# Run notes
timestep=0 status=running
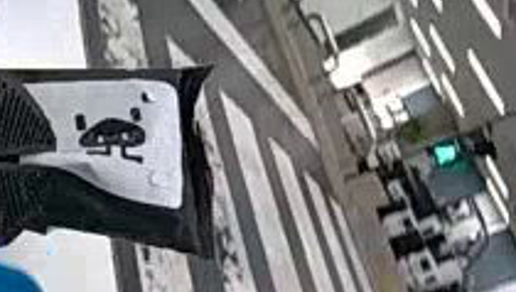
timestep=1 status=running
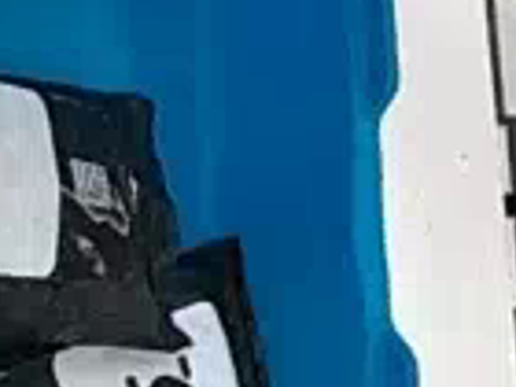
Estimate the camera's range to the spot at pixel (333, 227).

0.3 meters

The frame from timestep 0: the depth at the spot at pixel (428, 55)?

7.1 meters

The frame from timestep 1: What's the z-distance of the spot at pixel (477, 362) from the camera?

0.4 meters

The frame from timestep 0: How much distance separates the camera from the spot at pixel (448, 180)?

6.8 meters

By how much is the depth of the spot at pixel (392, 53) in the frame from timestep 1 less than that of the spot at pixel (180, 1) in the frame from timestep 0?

3.8 meters

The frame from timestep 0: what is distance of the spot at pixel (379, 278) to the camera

6.3 meters

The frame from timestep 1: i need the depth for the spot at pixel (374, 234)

0.3 meters

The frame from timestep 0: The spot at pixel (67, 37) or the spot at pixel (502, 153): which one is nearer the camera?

The spot at pixel (67, 37)

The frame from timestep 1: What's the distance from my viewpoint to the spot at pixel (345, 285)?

0.3 meters

